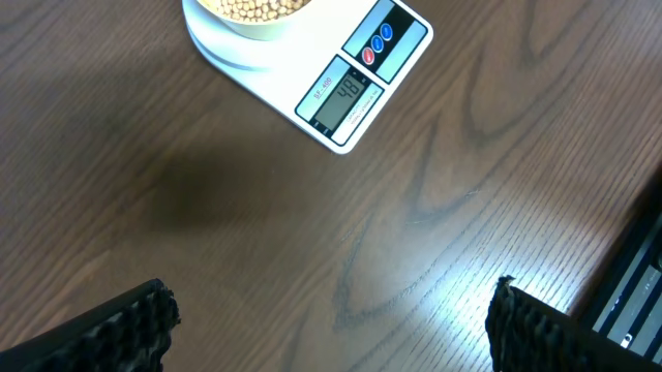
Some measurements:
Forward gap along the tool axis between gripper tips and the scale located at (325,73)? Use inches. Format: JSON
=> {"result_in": 9.8}
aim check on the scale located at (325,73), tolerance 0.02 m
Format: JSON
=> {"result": false}
